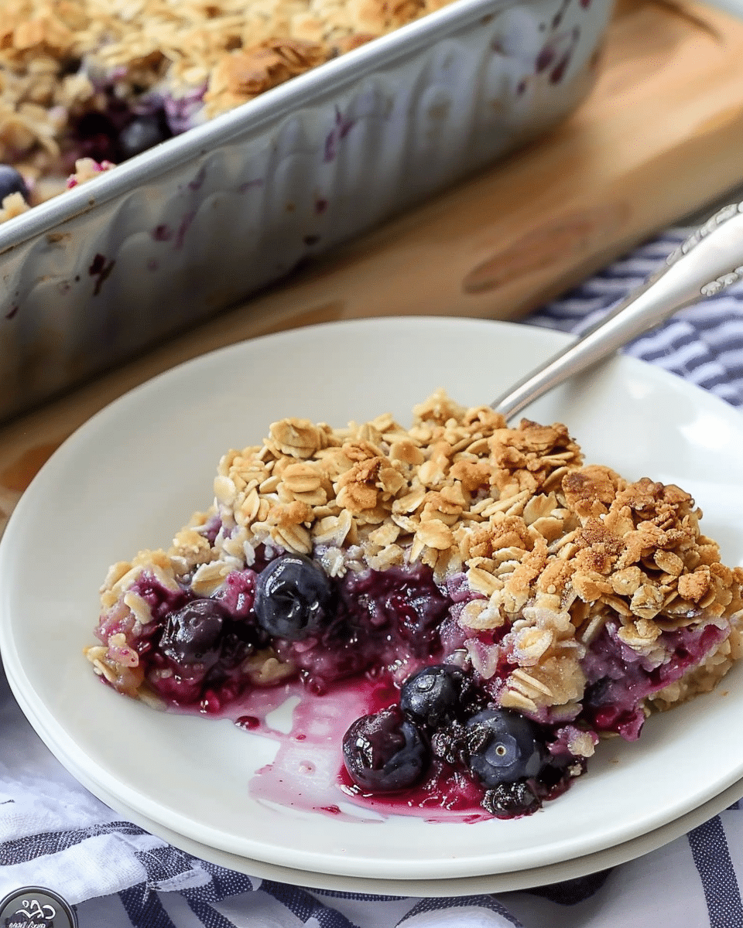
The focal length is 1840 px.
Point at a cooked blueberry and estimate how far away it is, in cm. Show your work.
Position in the image: (385, 752)
Endpoints: (347, 730), (422, 773)
Size in pixels = sqrt((422 - 347)^2 + (773 - 730)^2) = 86 px
True size: about 1.7 cm
Depth = focal length * true size / size in pixels = 1840 * 1.7 / 86 = 36.4 cm
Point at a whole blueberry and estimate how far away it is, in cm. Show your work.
Position in the image: (292, 598)
Endpoints: (286, 639), (298, 554)
Size in pixels = sqrt((298 - 286)^2 + (639 - 554)^2) = 86 px
True size: about 1.7 cm
Depth = focal length * true size / size in pixels = 1840 * 1.7 / 86 = 36.4 cm
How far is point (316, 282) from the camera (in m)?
0.482
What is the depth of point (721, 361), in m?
0.469
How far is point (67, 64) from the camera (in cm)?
47.9
